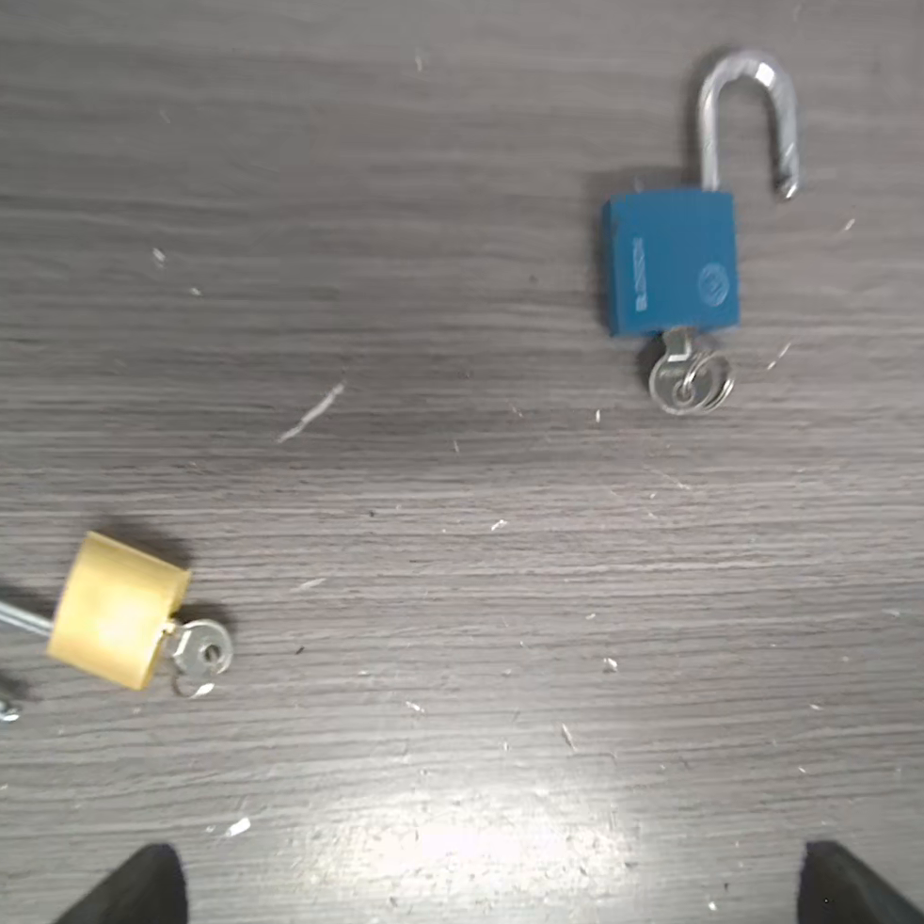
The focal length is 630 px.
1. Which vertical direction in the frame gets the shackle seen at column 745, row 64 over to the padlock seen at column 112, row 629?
down
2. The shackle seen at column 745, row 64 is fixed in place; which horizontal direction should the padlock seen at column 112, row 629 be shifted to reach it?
right
